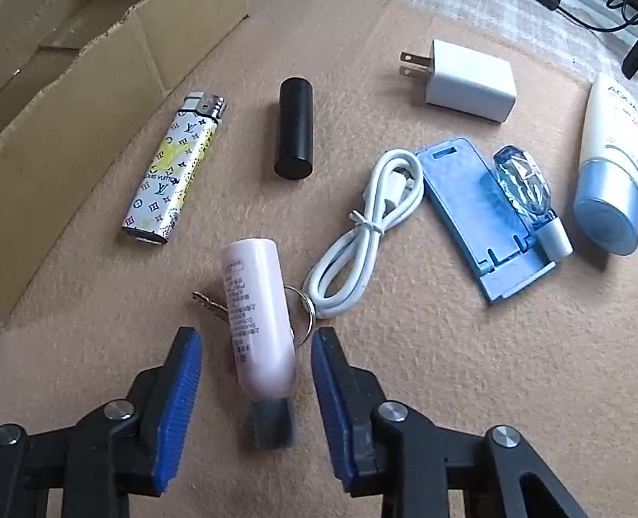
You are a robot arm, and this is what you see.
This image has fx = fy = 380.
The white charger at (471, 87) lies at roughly 0.17 metres from the camera.
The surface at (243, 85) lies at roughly 0.19 metres from the camera.
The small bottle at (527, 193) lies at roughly 0.15 metres from the camera.
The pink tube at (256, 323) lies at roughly 0.12 metres from the camera.
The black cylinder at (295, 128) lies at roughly 0.16 metres from the camera.
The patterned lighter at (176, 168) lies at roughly 0.16 metres from the camera.
